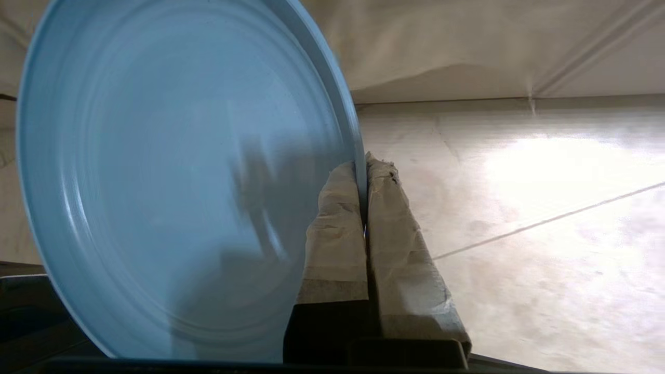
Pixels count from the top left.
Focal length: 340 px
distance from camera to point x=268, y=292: 17 centimeters
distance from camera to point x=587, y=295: 57 centimeters
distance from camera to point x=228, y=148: 17 centimeters
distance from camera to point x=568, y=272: 58 centimeters
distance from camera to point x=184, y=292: 19 centimeters
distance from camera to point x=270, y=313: 17 centimeters
